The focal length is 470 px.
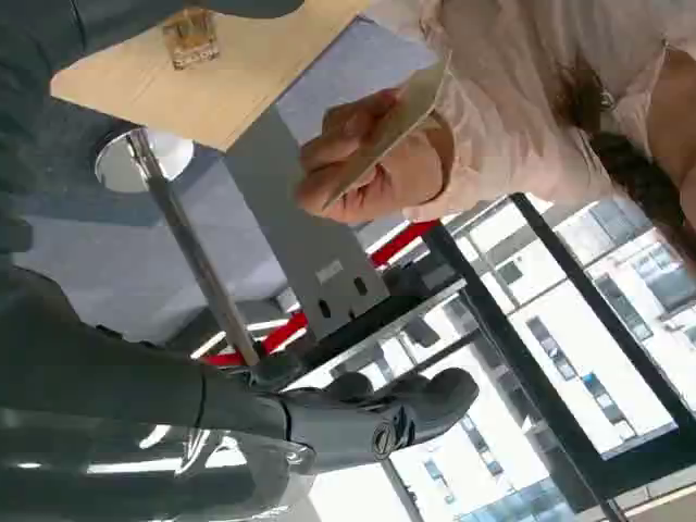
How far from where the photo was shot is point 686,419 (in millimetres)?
2677

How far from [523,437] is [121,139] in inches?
126.54

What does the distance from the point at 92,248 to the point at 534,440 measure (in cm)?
310.0

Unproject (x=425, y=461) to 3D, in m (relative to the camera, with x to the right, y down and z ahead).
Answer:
(0.598, 1.546, 3.594)

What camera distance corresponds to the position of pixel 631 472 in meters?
2.79

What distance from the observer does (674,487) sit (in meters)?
3.43

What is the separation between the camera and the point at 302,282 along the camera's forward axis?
3.711 ft

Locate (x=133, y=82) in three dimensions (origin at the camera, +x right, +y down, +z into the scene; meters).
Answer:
(-0.229, -0.191, 0.502)

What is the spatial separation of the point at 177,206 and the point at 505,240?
275.5 centimetres

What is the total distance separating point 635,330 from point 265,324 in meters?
2.58

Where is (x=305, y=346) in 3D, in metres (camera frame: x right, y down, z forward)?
(-0.105, 0.208, 1.145)

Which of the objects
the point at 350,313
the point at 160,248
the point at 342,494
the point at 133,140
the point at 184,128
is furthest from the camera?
the point at 342,494

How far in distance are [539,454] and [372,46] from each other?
9.728 ft

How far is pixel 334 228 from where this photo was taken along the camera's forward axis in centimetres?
115.4

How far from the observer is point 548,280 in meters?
3.53

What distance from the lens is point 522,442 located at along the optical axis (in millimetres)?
3386

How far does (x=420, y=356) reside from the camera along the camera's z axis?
3.69 meters

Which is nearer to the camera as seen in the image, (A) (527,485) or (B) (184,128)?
(B) (184,128)

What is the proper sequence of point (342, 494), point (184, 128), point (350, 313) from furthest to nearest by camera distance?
point (342, 494) > point (350, 313) > point (184, 128)

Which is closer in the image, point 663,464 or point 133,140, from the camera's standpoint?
point 133,140

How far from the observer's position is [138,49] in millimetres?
472

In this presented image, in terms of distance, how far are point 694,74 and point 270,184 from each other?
2.980ft
